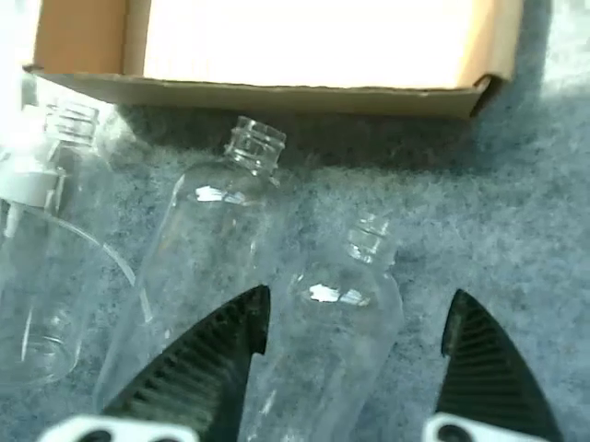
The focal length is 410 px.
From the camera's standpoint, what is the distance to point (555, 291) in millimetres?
135

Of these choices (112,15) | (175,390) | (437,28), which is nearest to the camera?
(175,390)

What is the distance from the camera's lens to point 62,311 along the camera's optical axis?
0.189 metres

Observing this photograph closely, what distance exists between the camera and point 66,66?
151mm

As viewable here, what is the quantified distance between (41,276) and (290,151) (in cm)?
13.1

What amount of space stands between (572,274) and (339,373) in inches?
3.35

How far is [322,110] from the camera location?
152 mm

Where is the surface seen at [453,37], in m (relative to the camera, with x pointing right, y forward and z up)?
(0.051, 0.144, 0.064)

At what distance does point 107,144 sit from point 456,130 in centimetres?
14.5

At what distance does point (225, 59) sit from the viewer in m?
0.168

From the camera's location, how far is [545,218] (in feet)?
0.445

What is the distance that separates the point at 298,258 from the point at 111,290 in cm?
8.7

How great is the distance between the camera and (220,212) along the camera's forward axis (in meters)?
0.168

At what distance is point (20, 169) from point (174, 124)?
67 millimetres

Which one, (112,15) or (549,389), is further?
(112,15)

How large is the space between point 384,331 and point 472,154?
69mm

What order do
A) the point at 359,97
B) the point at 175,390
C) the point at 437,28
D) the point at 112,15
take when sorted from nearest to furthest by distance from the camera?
1. the point at 175,390
2. the point at 359,97
3. the point at 437,28
4. the point at 112,15

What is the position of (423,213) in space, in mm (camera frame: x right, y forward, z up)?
(42, 146, 3)

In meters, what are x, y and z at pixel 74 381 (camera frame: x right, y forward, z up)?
(-0.104, 0.187, -0.072)

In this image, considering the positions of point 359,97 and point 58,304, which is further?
point 58,304

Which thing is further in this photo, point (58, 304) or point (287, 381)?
point (58, 304)

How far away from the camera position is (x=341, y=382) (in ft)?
0.504

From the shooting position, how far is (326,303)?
0.155m
